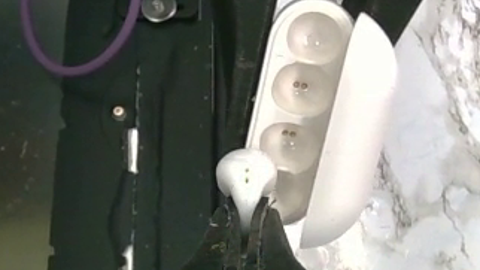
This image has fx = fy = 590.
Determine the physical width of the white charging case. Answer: 3.6 centimetres.
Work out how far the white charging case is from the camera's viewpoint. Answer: 16.2 centimetres.
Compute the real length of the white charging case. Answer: 6.1 centimetres.
